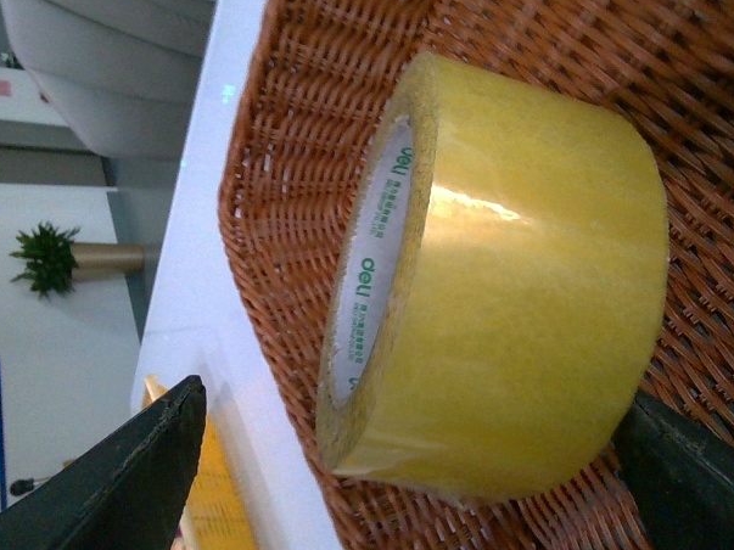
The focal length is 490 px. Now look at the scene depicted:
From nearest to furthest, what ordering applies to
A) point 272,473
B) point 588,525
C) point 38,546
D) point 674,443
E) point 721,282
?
1. point 38,546
2. point 674,443
3. point 721,282
4. point 588,525
5. point 272,473

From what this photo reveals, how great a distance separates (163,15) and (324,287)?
3.018 feet

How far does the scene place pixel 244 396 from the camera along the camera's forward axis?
43.3cm

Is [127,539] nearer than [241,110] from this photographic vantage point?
Yes

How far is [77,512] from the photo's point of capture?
6.2 centimetres

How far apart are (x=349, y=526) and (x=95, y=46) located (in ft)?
3.637

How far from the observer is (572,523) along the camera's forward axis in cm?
16.5

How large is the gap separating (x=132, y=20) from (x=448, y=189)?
1085 mm

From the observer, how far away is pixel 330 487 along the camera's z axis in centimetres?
18.8

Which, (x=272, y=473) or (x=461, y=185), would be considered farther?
(x=272, y=473)

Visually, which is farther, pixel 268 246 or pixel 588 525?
pixel 268 246

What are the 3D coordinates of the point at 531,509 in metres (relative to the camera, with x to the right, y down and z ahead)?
(0.061, 0.087, 0.177)

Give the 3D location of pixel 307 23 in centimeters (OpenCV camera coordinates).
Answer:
(-2.5, -10.6, 20.5)

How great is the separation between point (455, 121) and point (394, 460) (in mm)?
65

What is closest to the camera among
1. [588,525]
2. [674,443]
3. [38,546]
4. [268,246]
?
[38,546]

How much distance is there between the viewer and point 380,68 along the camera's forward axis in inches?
8.64

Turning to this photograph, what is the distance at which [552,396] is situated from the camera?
83 mm

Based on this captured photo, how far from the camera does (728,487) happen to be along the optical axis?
7.0 cm

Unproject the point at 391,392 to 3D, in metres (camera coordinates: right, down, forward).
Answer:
(0.004, 0.021, 0.084)

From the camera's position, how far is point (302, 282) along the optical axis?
0.806ft

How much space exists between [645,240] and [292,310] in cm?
17.7

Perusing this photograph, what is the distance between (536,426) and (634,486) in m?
0.025

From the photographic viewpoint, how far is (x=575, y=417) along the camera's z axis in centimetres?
8.5
